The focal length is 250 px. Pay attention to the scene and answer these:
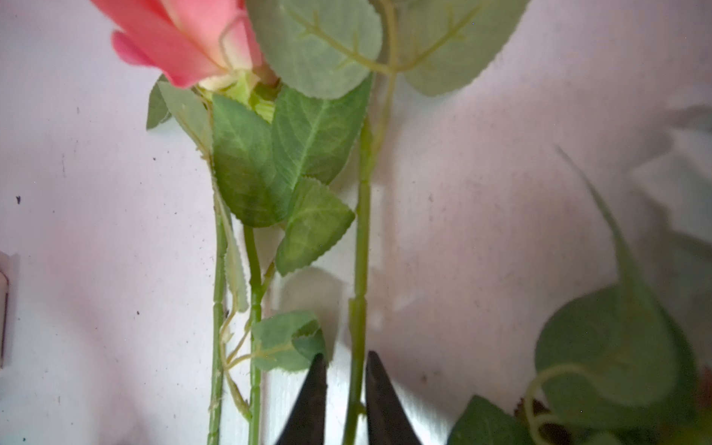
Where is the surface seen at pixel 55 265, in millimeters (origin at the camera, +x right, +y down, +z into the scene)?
(-284, 38, 220)

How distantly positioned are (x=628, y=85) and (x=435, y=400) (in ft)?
0.353

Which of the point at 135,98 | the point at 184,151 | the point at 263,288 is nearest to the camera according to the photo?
the point at 263,288

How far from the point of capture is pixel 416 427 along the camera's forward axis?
96 mm

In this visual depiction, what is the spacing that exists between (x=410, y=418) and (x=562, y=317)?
0.062m

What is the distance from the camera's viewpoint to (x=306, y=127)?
0.094 meters

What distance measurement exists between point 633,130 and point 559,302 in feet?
0.159

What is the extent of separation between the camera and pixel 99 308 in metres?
0.187

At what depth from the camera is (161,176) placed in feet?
0.513

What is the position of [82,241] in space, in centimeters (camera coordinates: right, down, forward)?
(-23.1, 1.5, 19.8)

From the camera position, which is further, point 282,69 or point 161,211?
point 161,211

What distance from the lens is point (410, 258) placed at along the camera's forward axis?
0.097 metres

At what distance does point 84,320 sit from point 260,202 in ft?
0.729

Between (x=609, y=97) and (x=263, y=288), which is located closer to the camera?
(x=609, y=97)

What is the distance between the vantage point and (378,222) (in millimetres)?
101

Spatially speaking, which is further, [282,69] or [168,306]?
[168,306]

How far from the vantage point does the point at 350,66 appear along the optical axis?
0.082m

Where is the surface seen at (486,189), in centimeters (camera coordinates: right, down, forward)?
(4.3, -1.0, 8.7)

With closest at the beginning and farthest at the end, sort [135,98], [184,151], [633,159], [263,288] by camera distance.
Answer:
[633,159], [263,288], [184,151], [135,98]

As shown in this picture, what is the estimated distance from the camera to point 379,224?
10.1 centimetres

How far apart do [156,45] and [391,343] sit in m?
0.128

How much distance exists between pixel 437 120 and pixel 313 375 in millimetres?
91

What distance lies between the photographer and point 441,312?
93mm
